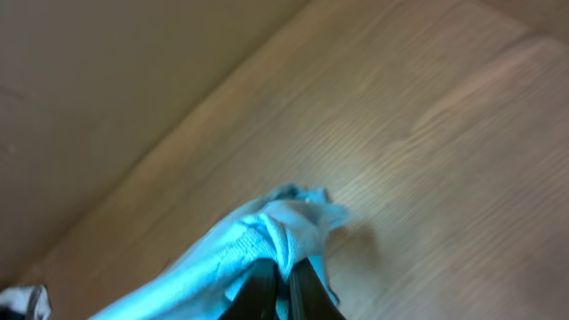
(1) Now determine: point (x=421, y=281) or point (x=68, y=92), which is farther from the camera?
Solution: Point (x=68, y=92)
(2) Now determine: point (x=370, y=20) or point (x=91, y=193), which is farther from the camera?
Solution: Point (x=91, y=193)
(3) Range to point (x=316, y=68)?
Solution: 23.3 inches
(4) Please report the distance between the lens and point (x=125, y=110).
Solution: 23.0 inches
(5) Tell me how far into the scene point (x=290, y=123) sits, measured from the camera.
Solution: 22.8 inches
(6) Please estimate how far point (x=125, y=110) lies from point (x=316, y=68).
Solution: 15.7 inches
